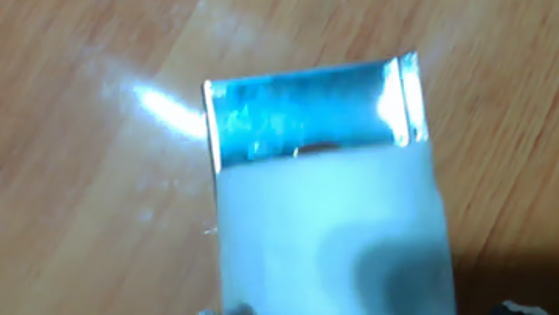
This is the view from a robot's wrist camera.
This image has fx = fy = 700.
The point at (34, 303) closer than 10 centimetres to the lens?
No
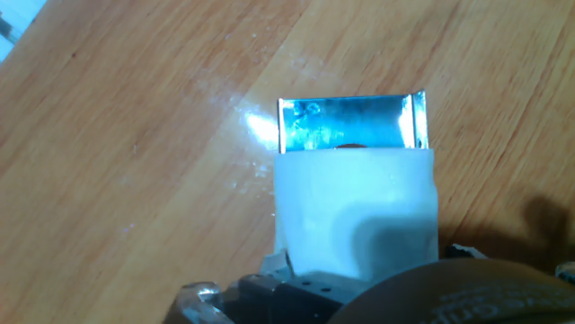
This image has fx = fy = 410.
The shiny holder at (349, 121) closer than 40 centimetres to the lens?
Yes
